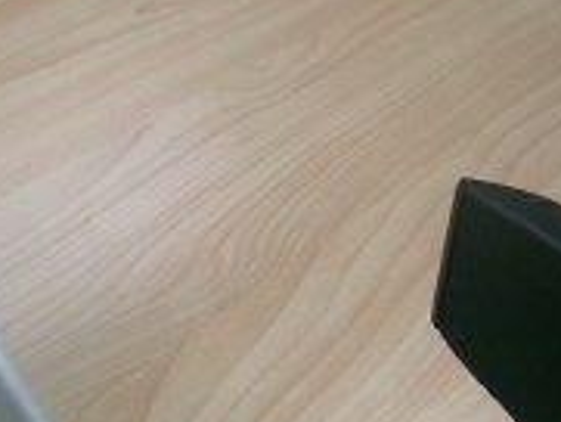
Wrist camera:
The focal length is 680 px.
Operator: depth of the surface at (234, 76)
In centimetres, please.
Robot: 36.1
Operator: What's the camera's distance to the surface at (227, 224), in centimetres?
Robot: 31.6
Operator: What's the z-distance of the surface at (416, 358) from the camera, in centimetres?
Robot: 31.5
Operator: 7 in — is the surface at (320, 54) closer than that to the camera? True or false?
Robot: false
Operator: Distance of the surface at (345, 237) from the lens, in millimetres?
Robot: 334
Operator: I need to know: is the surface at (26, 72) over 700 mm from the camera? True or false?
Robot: false
